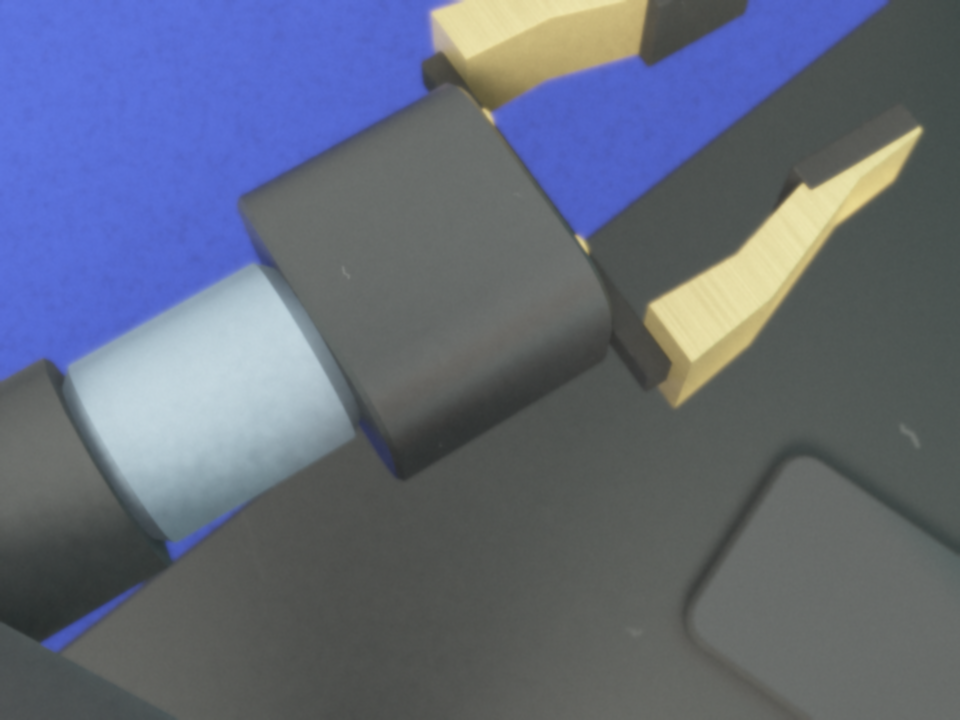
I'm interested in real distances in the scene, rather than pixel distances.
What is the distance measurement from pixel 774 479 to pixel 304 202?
0.236 metres

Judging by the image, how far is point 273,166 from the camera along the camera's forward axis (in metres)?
1.266

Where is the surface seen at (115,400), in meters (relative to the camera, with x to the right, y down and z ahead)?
(-0.067, 0.007, 0.234)

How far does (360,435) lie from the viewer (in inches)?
17.02

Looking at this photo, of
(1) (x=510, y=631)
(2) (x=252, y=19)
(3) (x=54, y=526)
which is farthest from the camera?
(2) (x=252, y=19)

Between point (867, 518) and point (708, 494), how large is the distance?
0.174 ft

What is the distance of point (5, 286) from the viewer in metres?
1.218

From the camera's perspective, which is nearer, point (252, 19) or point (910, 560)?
point (910, 560)

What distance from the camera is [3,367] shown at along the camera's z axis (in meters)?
1.197

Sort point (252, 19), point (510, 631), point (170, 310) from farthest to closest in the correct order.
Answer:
point (252, 19), point (510, 631), point (170, 310)

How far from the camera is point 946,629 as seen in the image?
417 mm

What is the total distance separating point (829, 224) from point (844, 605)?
195mm

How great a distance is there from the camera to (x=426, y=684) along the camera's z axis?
41.1cm

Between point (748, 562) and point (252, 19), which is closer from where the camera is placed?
point (748, 562)

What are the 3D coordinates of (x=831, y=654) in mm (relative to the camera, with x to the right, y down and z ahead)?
(114, 96, 412)

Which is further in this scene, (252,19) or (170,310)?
(252,19)

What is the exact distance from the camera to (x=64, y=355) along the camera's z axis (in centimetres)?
120.3

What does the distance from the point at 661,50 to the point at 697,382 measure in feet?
0.265

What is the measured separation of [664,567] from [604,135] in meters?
0.920

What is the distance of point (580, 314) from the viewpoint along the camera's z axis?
243 millimetres

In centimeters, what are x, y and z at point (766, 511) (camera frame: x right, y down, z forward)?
(9.6, 5.1, 42.4)

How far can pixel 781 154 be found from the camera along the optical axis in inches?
18.46
